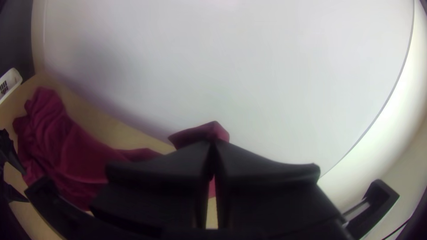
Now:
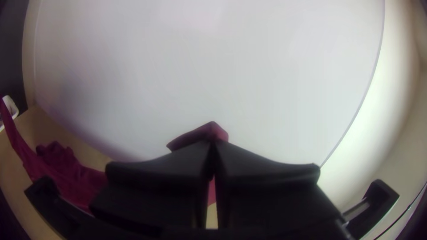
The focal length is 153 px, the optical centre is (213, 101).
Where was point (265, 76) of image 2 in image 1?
[317, 31]
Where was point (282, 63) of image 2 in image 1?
[333, 21]
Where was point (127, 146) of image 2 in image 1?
[143, 110]
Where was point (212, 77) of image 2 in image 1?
[260, 22]
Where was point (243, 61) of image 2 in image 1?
[295, 9]
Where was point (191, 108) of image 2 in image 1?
[230, 59]
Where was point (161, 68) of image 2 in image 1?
[197, 9]
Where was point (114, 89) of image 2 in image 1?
[133, 38]
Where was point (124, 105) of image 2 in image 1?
[145, 57]
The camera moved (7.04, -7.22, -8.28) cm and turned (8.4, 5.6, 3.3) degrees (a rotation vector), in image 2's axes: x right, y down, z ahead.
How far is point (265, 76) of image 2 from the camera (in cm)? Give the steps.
Same point in image 1: (317, 31)
Lens distortion: too large to triangulate
Depth ≈ 42.0 cm
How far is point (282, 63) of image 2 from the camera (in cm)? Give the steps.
Same point in image 1: (333, 21)
Lens distortion: too large to triangulate
Depth ≈ 40.2 cm
